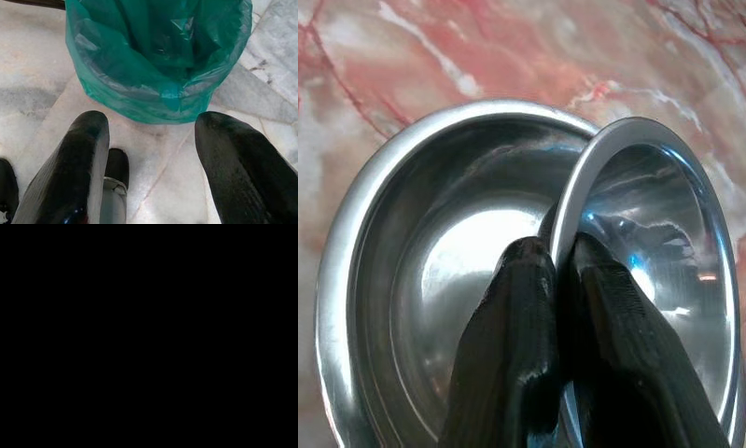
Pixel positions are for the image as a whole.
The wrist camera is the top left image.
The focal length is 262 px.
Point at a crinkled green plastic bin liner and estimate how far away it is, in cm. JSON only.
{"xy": [160, 33], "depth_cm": 55.5}
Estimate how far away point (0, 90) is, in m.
0.679
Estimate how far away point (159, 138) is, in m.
0.638
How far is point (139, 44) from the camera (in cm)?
50.1
